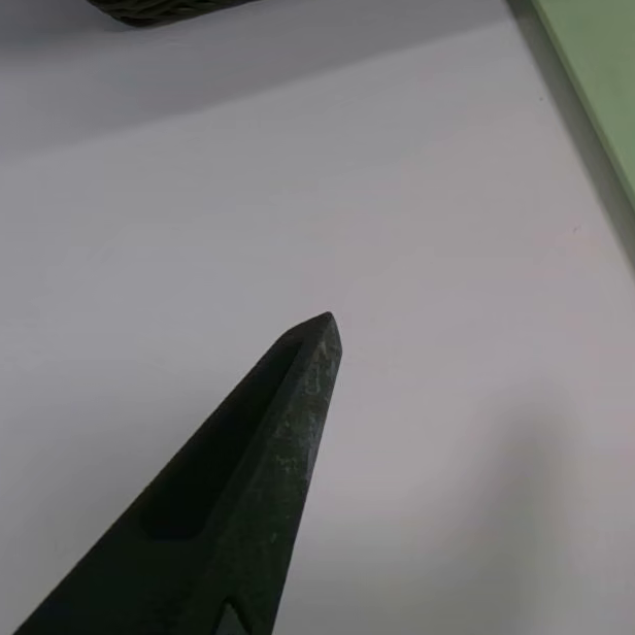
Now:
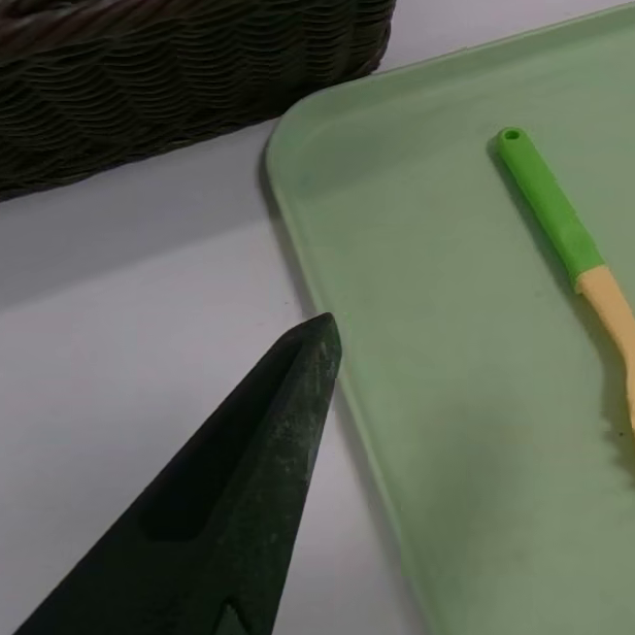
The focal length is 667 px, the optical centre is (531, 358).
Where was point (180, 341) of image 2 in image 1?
[437, 121]
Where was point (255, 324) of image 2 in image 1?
[505, 108]
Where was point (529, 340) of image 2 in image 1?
out of view
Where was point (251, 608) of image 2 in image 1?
on the gripper
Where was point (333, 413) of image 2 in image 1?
[588, 186]
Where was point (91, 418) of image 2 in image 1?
[359, 183]
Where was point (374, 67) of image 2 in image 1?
out of view
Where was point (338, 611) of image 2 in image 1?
[609, 356]
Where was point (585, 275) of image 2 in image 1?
out of view
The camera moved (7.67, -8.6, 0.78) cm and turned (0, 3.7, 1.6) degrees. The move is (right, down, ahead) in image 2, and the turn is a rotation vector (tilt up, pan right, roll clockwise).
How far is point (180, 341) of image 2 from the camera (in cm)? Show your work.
In image 1: (437, 121)
Lens distortion: small
With the camera's turn undone = (437, 121) rotated by (0, -3.7, -1.6) degrees = (386, 122)
Parallax in y = 122 − 341 = -219 px
Pixels from centre = 122 − 358 = -236 px
Depth = (focal length × move down − pixels from centre × move ahead) ÷ parallax = (667 × (-8.6) − (-236) × 0.78) ÷ (-219) = (-5736.2 − (-184.08)) ÷ (-219) = -5552.12 ÷ (-219) = 25.4 cm
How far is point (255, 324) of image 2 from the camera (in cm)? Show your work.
In image 1: (505, 108)
Lens distortion: small
With the camera's turn undone = (505, 108) rotated by (0, -3.7, -1.6) degrees = (455, 108)
Parallax in y = 108 − 324 = -216 px
Pixels from centre = 108 − 358 = -250 px
Depth = (focal length × move down − pixels from centre × move ahead) ÷ parallax = (667 × (-8.6) − (-250) × 0.78) ÷ (-216) = (-5736.2 − (-195)) ÷ (-216) = -5541.2 ÷ (-216) = 25.7 cm
